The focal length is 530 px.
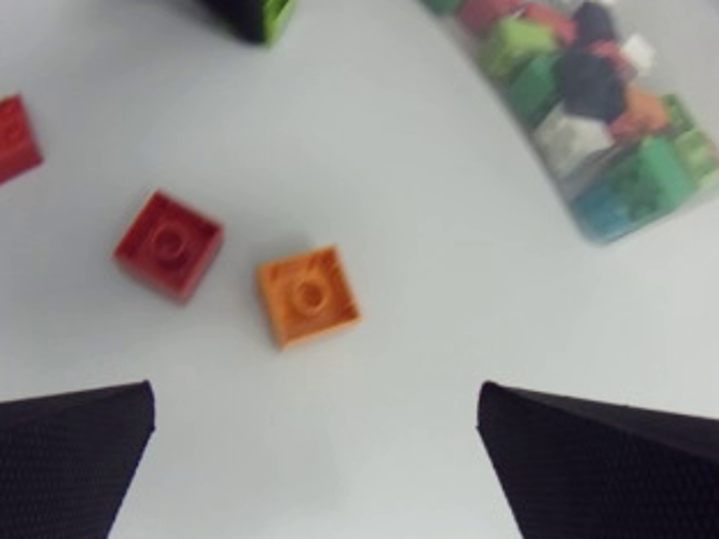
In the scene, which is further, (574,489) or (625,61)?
(625,61)

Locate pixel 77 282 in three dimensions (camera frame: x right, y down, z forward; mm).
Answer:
(-116, 6, 195)

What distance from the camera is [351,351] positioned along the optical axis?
8.47 inches

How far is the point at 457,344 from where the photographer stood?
0.227 m

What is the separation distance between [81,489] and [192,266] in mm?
135

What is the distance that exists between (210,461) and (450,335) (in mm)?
114

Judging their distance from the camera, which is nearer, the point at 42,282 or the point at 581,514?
the point at 581,514

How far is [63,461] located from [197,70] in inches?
8.67

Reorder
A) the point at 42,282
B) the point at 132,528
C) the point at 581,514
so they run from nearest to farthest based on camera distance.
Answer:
1. the point at 581,514
2. the point at 132,528
3. the point at 42,282

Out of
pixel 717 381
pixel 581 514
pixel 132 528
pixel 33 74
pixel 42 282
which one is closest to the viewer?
pixel 581 514

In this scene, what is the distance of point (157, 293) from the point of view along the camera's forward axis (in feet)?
0.663

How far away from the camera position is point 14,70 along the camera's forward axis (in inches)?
8.49

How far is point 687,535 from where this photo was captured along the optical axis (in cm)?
4.4

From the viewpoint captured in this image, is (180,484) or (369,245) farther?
(369,245)

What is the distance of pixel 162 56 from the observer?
23.8 cm

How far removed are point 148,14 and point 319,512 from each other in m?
0.260

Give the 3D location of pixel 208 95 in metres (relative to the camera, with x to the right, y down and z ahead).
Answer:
(-0.072, -0.084, 0.237)

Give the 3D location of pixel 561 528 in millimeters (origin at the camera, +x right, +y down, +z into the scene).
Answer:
(32, 41, 72)

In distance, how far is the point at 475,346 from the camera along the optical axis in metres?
0.229

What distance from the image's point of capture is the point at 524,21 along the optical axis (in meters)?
0.228

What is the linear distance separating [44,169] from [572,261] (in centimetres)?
26.3

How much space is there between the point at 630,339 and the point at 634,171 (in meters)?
0.093

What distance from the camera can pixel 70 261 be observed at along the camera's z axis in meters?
0.197
